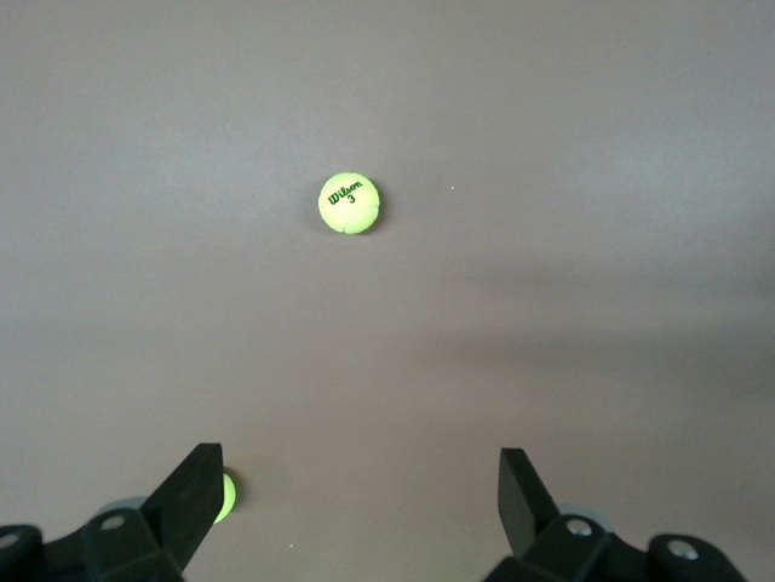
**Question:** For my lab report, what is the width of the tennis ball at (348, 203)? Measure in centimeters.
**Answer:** The tennis ball at (348, 203): about 6.7cm.

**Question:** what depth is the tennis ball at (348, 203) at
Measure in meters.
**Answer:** About 0.511m.

